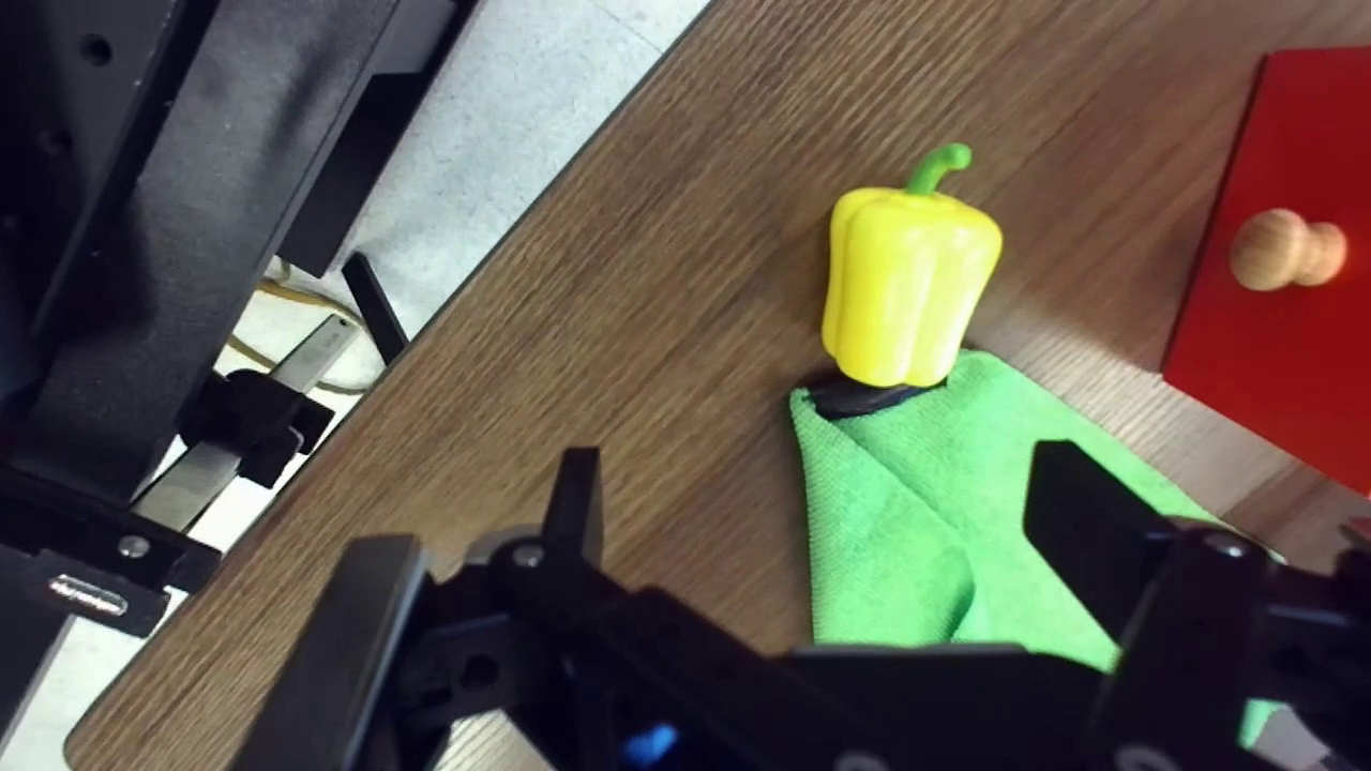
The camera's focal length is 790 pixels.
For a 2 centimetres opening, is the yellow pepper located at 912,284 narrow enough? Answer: No.
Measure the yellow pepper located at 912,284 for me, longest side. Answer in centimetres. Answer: Roughly 7.0 centimetres.
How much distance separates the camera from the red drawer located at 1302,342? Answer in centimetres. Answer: Roughly 23.0 centimetres.
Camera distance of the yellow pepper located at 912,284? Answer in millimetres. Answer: Roughly 234 millimetres.
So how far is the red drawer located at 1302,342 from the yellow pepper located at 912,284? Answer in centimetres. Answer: Roughly 11.4 centimetres.
